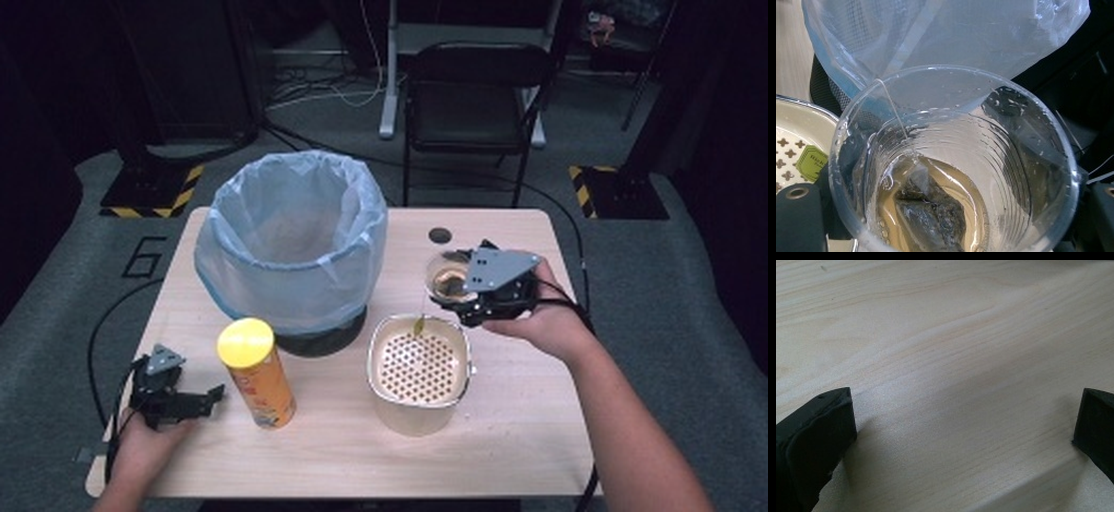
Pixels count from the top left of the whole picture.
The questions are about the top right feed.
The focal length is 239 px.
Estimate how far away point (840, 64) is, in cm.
22.1
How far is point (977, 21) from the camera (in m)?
0.154
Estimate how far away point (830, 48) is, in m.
0.217
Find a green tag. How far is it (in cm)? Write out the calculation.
Position in the image: (810, 162)
Opposite edges: (802, 177), (819, 149)
Size in the image = sqrt((819 - 802)^2 + (177 - 149)^2) = 33 px
True size: about 2.5 cm
Distance from the camera = focal length * true size / size in the image = 239 * 2.5 / 33 = 18.1 cm
